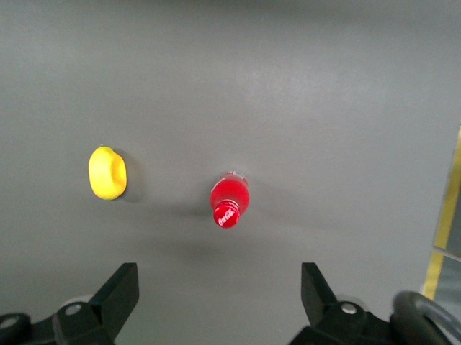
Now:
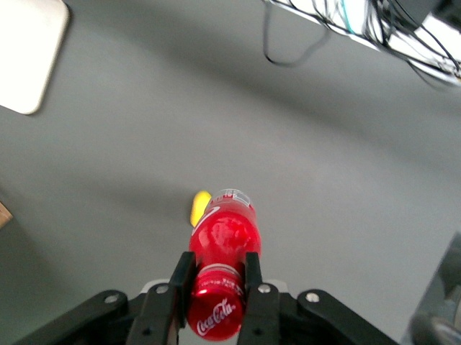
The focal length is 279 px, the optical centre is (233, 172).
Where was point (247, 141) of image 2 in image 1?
[141, 62]
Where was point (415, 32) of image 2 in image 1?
out of view
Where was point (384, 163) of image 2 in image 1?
[337, 38]
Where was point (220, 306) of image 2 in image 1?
moved
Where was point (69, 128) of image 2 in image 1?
out of view
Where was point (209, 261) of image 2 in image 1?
moved
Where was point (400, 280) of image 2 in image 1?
[403, 195]
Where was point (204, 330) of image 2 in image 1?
moved
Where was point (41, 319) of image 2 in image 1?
out of view
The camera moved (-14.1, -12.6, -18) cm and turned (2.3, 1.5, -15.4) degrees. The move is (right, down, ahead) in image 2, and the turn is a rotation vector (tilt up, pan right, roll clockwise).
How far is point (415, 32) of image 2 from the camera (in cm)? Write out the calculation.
Same point in image 1: out of view, so can't triangulate
Estimated depth ≈ 60.3 cm
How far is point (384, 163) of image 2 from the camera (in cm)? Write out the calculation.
Same point in image 1: (337, 38)
Lens distortion: small
Without the rotation = (337, 38) rotated by (-2.3, -1.5, 15.4) degrees = (357, 83)
Shift in y = 83 - 163 = -80 px
Pixels from centre = 83 - 172 = -89 px
Depth = (focal length · move down - pixels from centre · move ahead) / shift = (279 · (-12.6) - (-89) · (-18)) / (-80) = (-3515.4 - 1602) / (-80) = -5117.4 / (-80) = 64.0 cm
